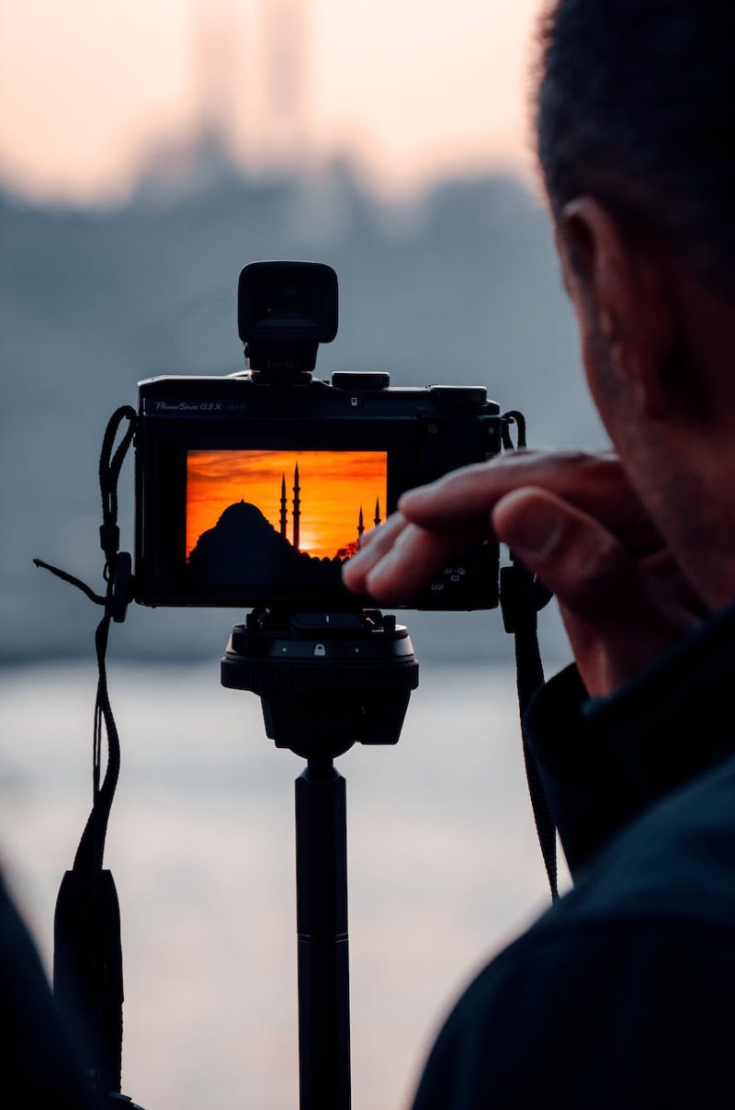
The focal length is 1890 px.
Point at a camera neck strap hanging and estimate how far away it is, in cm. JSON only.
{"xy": [89, 878], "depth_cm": 65.0}
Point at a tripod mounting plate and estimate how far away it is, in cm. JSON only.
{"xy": [324, 678], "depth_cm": 62.7}
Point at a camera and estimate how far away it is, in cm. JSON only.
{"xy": [294, 462], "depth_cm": 63.6}
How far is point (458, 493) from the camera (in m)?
0.409
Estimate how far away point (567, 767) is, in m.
0.406
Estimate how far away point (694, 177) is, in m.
0.341
